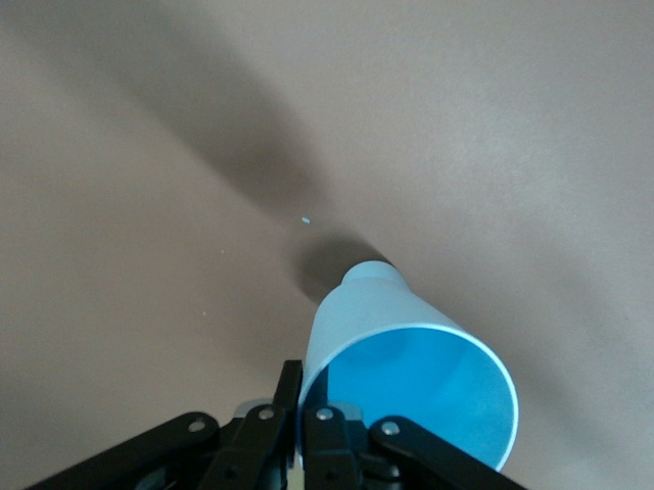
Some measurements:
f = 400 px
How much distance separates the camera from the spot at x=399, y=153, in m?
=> ~0.304 metres
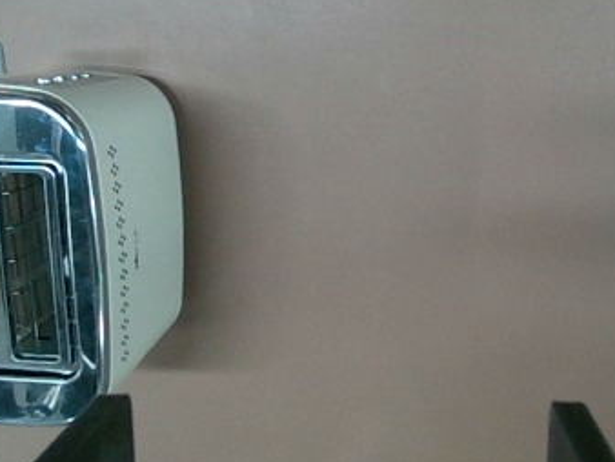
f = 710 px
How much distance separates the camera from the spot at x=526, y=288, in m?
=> ~0.638 metres
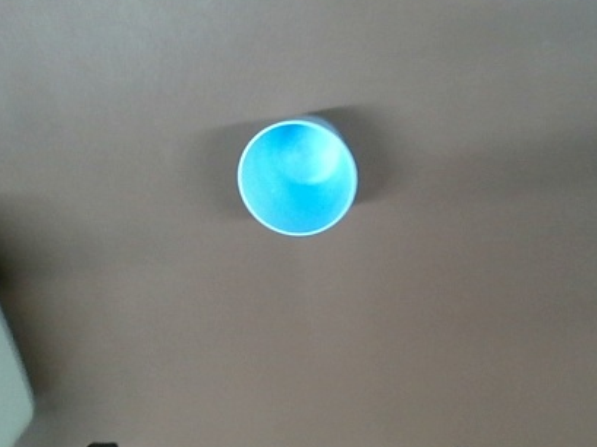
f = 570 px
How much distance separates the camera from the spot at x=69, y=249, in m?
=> ~0.493 metres
